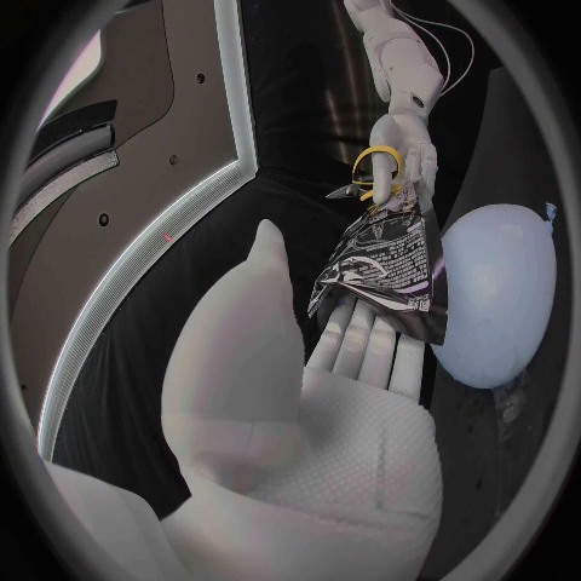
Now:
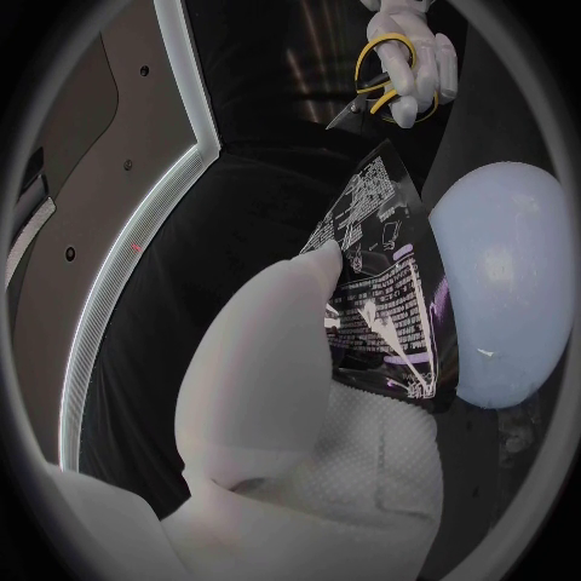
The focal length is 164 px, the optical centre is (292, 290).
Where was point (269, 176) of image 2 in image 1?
[299, 204]
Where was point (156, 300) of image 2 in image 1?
[179, 290]
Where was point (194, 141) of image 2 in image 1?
[235, 156]
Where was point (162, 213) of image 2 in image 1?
[196, 214]
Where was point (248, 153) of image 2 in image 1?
[282, 179]
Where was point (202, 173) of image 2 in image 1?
[238, 188]
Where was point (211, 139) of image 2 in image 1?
[250, 159]
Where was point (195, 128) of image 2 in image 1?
[237, 145]
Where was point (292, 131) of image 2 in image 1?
[325, 167]
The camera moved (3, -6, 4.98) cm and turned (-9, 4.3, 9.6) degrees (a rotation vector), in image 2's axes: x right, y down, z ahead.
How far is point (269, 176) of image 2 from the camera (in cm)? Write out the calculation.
In image 1: (299, 204)
Lens distortion: too large to triangulate
Estimated depth ≈ 110.5 cm
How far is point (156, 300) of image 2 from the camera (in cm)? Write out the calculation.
In image 1: (179, 290)
Lens distortion: too large to triangulate
Estimated depth ≈ 77.8 cm
